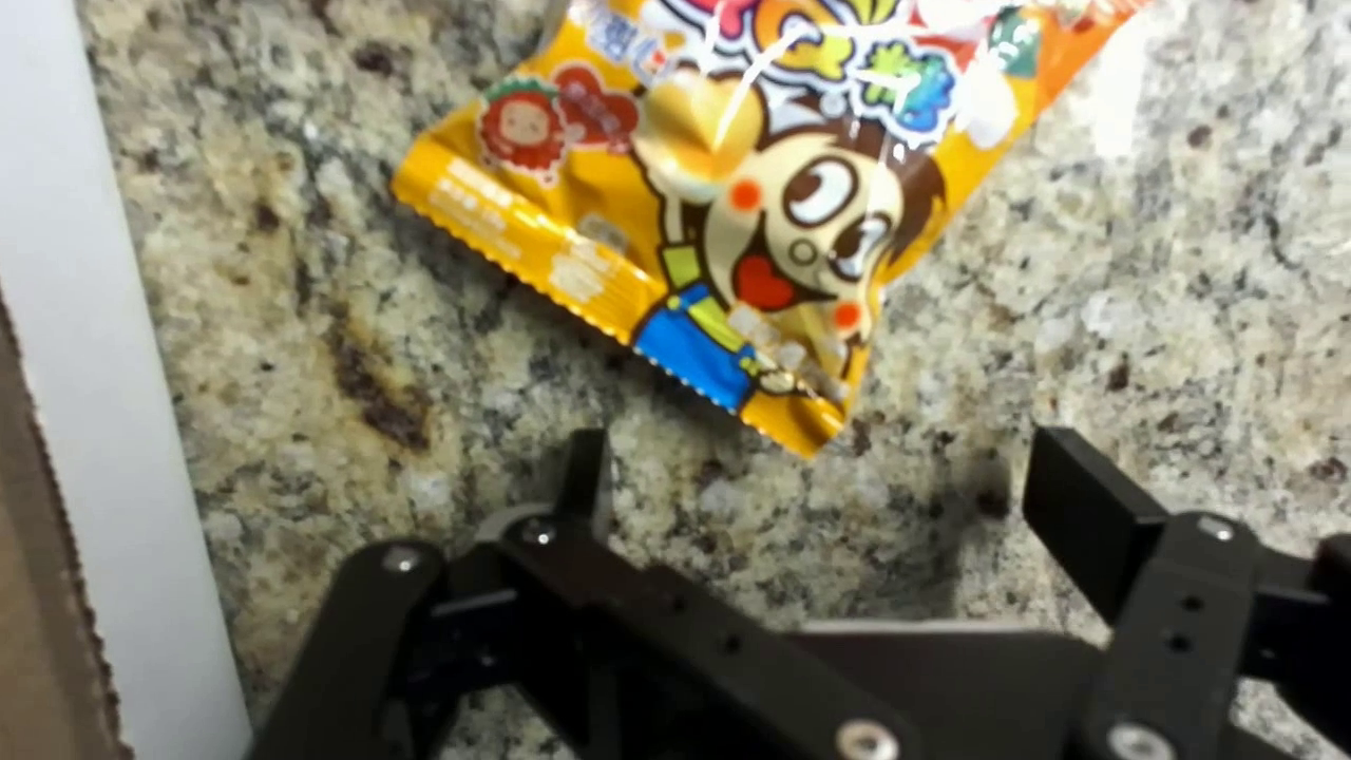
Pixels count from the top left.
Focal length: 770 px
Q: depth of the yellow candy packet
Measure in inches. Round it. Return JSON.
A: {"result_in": 5}
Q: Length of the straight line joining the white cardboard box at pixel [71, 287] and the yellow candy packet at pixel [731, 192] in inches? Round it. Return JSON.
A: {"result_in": 4}
